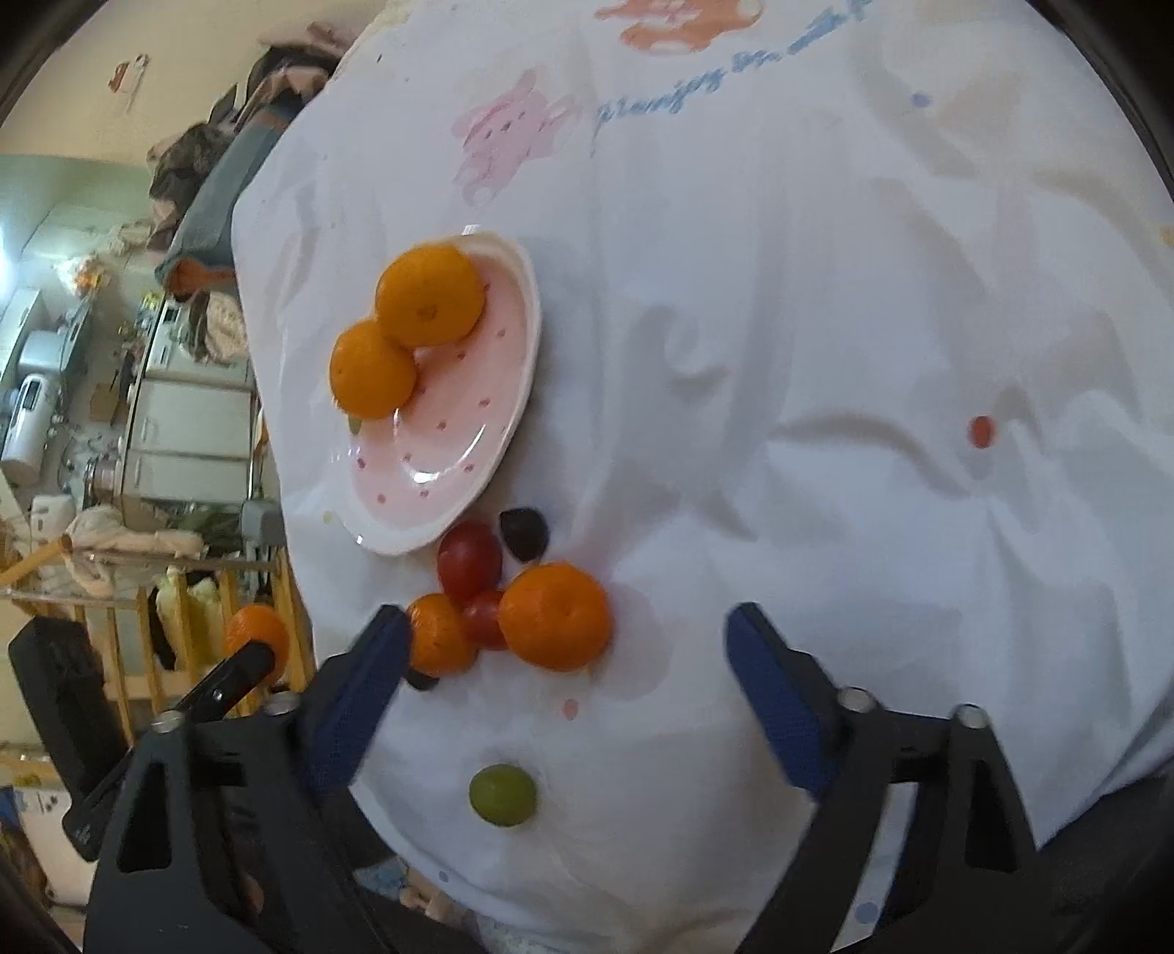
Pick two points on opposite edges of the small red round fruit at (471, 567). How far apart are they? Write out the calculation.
True size: about 3.3 cm
Edges: (449, 530), (485, 590)
Apparent size = sqrt((485 - 449)^2 + (590 - 530)^2) = 70 px
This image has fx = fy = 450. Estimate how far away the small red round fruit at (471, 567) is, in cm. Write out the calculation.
Distance = focal length * true size / apparent size = 450 * 3.3 / 70 = 21.2 cm
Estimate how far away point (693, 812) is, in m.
0.128
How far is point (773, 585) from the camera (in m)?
0.135
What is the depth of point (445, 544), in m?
0.212
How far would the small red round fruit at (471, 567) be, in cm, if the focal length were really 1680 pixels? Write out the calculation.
Distance = focal length * true size / apparent size = 1680 * 3.3 / 70 = 79.2 cm
